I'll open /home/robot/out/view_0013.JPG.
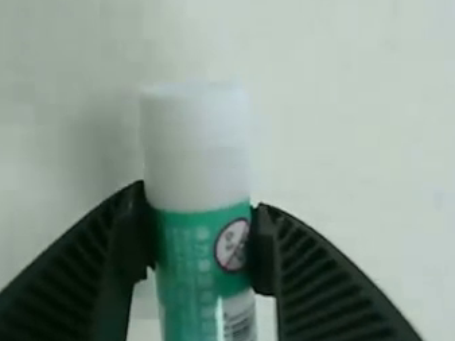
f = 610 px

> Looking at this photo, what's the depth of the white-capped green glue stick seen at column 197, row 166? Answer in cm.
Approx. 12.3cm.
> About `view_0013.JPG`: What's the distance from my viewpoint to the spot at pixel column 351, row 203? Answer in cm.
Approx. 18.9cm.
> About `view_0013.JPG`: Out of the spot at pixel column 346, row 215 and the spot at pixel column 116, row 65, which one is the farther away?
The spot at pixel column 346, row 215.
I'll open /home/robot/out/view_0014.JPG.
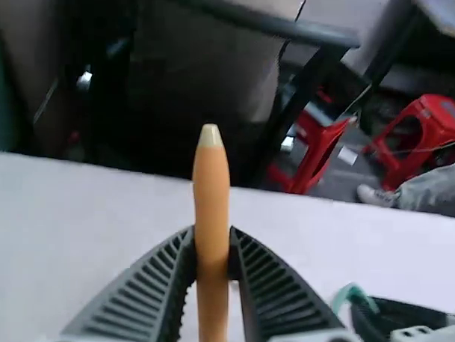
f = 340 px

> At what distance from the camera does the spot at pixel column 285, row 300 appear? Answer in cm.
Approx. 9.6cm.
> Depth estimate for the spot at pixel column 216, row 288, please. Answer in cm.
Approx. 12.6cm.
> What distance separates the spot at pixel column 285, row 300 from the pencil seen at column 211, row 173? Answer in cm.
Approx. 4.6cm.
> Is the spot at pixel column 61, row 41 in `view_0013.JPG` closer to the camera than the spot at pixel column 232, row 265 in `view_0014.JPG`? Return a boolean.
False
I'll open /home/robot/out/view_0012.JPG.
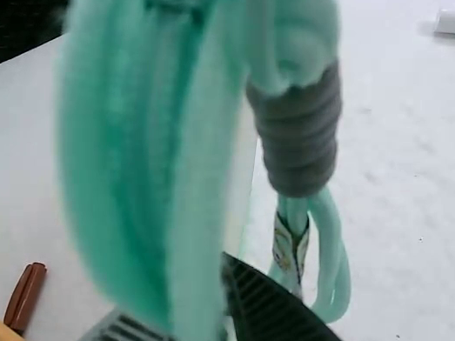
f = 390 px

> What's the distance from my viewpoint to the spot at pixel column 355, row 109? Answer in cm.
Approx. 25.7cm.
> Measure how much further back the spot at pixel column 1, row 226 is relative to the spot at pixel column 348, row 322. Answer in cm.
Approx. 3.5cm.
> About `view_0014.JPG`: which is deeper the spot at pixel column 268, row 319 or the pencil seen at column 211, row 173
The pencil seen at column 211, row 173.
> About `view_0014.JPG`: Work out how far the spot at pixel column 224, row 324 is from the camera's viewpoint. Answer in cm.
Approx. 13.6cm.
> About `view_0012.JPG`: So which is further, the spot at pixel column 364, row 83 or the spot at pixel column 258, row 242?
The spot at pixel column 364, row 83.
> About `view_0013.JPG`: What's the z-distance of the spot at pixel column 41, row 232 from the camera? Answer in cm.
Approx. 17.1cm.
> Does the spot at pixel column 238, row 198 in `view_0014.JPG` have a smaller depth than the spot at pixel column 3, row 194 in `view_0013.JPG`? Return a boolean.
False
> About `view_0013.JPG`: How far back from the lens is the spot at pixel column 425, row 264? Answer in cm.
Approx. 20.0cm.
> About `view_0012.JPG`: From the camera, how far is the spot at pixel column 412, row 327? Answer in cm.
Approx. 20.3cm.
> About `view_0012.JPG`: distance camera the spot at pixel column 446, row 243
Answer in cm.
Approx. 21.9cm.
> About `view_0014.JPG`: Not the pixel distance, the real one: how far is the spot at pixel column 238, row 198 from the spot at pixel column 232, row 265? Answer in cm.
Approx. 38.3cm.
